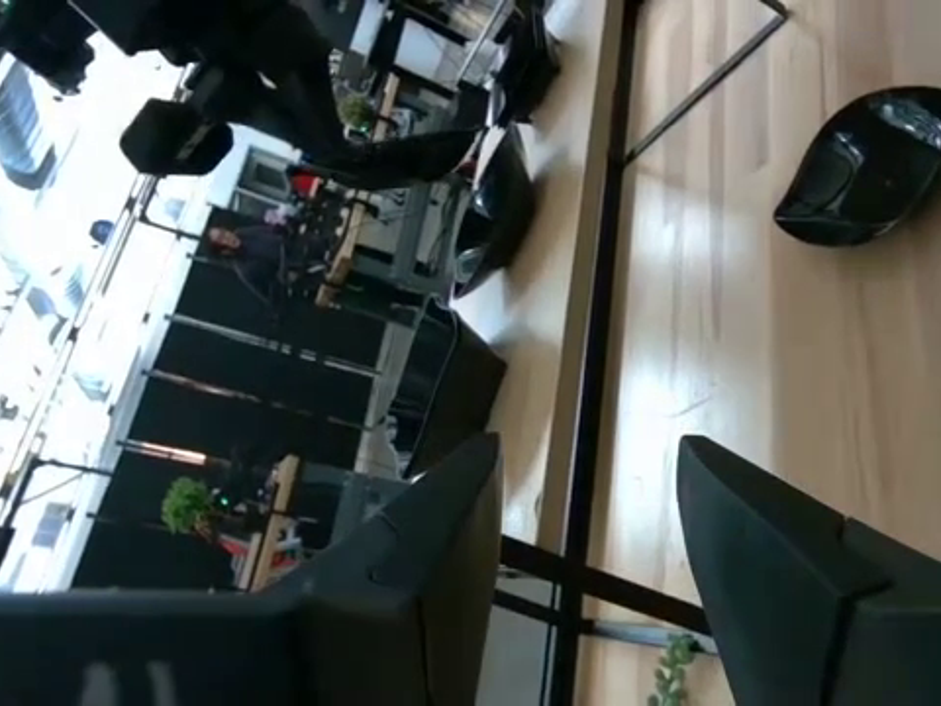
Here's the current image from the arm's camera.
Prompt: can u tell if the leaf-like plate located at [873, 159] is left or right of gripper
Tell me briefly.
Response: To grasp the leaf-like plate located at [873, 159], the jaws have to slide right.

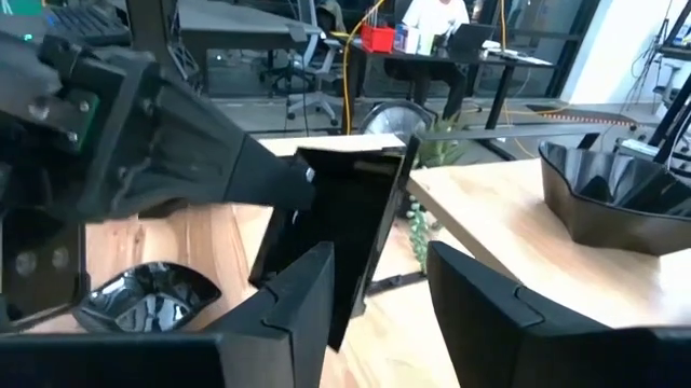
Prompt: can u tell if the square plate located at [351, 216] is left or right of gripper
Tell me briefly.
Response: To grasp the square plate located at [351, 216], the jaws have to slide left.

